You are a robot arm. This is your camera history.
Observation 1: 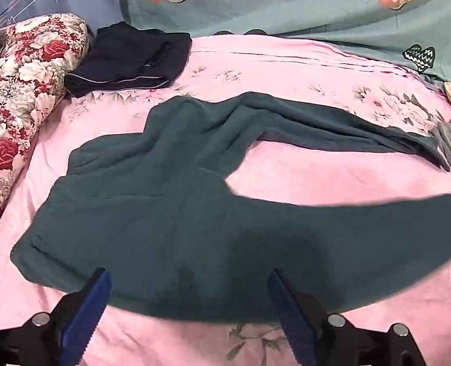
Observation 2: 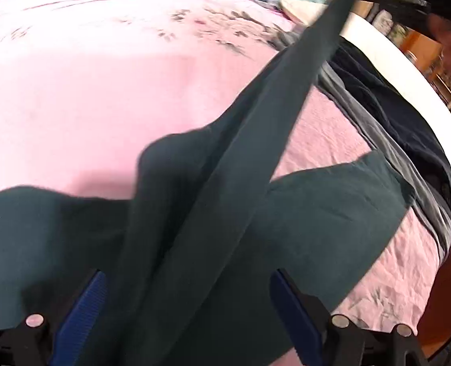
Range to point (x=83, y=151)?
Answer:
about 180 mm
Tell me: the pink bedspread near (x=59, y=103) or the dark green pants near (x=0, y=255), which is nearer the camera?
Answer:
the dark green pants
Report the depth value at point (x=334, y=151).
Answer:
about 306 mm
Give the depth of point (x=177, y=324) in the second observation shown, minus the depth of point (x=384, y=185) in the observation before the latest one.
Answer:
-182 mm
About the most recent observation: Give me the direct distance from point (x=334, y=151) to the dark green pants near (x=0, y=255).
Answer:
about 366 mm
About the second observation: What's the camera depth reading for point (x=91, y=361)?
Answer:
about 98 mm
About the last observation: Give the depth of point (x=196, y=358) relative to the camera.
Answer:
about 124 mm
